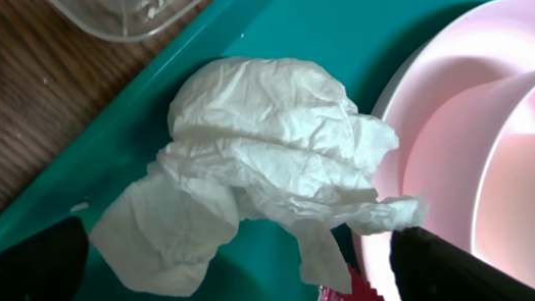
Q1. Should the end effector go left or right so it's aligned with the pink plate at pixel (503, 41)?
A1. right

Q2. you're the gripper. is the pink bowl at pixel (454, 147) less than 0.038 m from your fingertips?
A2. no

Q3. If I want the fingers aimed exactly at the tissue, how do I shift them without going forward?
A3. right: 0.010 m, up: 0.022 m

Q4. camera to the pink plate at pixel (503, 41) distance pls
A4. 0.163 m

Q5. Tell me the distance from the viewpoint to the tissue.
A5. 0.093 m

Q6. How far above or below the gripper's pointing line is the pink plate at pixel (503, 41) in the wrist camera image?
A6. up: 0.035 m

